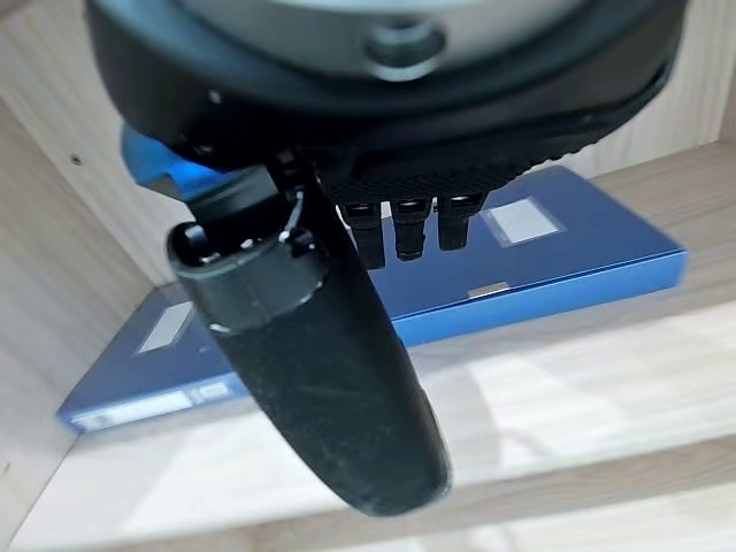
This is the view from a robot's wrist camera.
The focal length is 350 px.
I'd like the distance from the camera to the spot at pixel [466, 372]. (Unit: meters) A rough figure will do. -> The spot at pixel [466, 372] sits about 0.26 m away.
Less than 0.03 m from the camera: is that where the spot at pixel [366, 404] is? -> no
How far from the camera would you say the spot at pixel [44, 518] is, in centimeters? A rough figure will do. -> About 29 cm.
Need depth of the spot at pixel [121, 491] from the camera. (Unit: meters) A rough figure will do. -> 0.29 m or so.
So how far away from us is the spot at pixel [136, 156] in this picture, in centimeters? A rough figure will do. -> Its depth is about 6 cm.
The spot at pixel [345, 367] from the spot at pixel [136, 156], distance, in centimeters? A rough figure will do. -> I'd say 5 cm.
